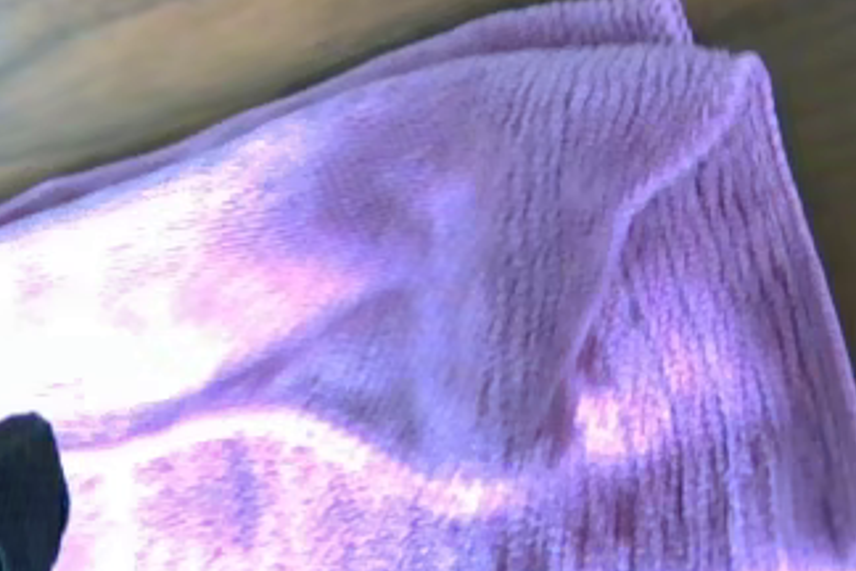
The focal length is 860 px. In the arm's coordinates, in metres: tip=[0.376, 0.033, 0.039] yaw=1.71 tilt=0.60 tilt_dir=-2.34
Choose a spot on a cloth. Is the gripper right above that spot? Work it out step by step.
Cloth: at (413, 334)
Going straight down, the gripper lands at: (550, 424)
Error right in the image ≈ -0.024 m
Error up in the image ≈ 0.011 m
Image right, in the arm's axes = (cos(yaw), sin(yaw)) = (cos(1.71), sin(1.71)) = (-0.139, 0.990)
Image up, in the arm's axes = (-sin(yaw), cos(yaw)) = (-0.990, -0.139)
Move = error right * image right + error up * image up = -0.024 * (-0.139, 0.990) + 0.011 * (-0.990, -0.139) = (-0.008, -0.025) m
New position = tip + move = (0.376, 0.033) + (-0.008, -0.025) = (0.368, 0.008) m
Length of the move = sqrt((-0.008)^2 + (-0.025)^2) = 0.026 m
Lined up (within 0.02 m)? 0.026 >= 0.02, so no
